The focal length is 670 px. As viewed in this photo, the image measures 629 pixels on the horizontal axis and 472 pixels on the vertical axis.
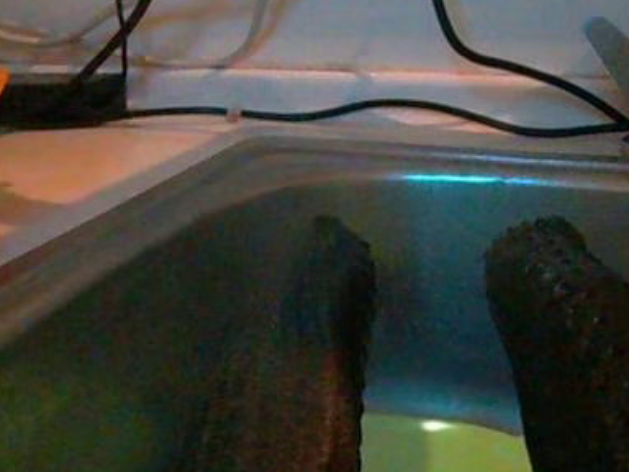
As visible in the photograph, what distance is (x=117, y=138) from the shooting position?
19.10 inches

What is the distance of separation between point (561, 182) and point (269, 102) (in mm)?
236

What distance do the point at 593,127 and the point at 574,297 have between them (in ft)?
1.255

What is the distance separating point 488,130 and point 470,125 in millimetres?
13

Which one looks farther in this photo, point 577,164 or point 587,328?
point 577,164

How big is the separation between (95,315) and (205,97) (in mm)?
278

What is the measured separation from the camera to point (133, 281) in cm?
30.7

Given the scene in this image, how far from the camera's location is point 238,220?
373mm

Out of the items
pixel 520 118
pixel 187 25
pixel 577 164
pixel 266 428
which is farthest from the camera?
pixel 187 25

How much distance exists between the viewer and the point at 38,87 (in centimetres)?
52.5

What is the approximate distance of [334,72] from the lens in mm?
489

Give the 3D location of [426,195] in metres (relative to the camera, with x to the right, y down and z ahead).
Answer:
(0.068, -0.024, 0.394)

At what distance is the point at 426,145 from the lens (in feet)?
1.426

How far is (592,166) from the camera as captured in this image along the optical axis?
1.224 feet

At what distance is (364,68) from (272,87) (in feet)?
0.238

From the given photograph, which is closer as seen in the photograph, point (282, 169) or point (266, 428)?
point (266, 428)

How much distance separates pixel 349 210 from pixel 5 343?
211mm

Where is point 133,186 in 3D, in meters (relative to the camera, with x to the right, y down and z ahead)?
(-0.104, -0.029, 0.393)

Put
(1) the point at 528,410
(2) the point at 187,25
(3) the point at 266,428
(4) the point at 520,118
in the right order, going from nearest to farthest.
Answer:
(3) the point at 266,428
(1) the point at 528,410
(4) the point at 520,118
(2) the point at 187,25

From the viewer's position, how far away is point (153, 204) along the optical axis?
1.164ft

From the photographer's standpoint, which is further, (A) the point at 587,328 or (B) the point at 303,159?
(B) the point at 303,159

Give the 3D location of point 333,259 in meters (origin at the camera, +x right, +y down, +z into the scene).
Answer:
(0.003, 0.003, 0.089)

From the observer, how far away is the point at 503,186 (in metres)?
0.378
